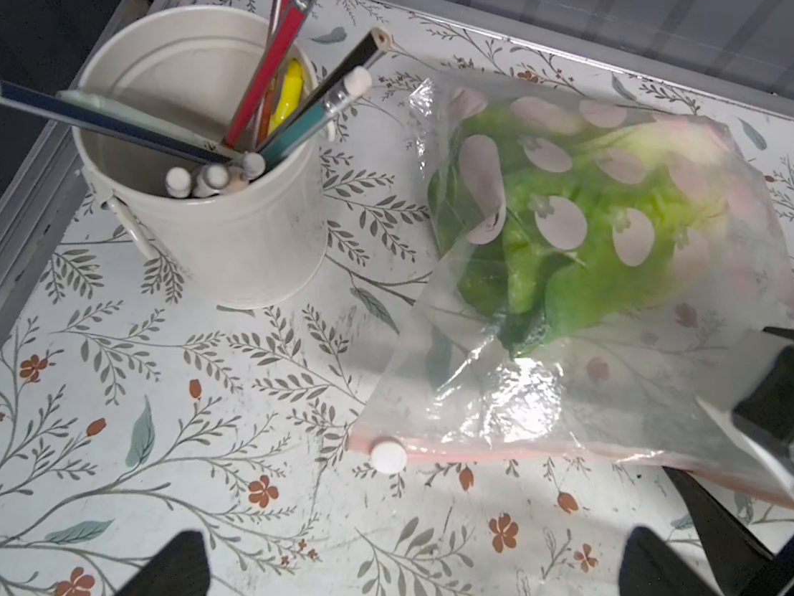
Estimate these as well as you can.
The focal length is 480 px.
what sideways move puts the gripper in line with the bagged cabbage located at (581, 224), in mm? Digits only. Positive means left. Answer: -77
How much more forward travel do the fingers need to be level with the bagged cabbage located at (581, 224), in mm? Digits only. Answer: 142
